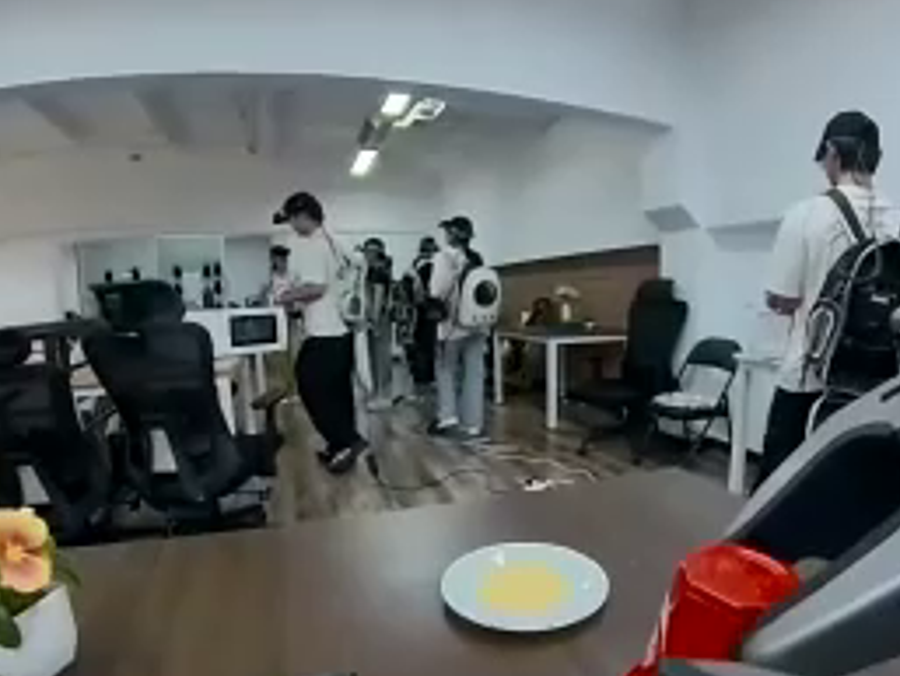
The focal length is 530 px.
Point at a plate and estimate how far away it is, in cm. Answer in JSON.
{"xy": [527, 590], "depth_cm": 47.7}
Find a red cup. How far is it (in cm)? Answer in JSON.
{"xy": [719, 593], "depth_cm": 16.7}
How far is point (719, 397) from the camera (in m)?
2.897
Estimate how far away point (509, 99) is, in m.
2.642
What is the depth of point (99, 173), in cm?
392.7
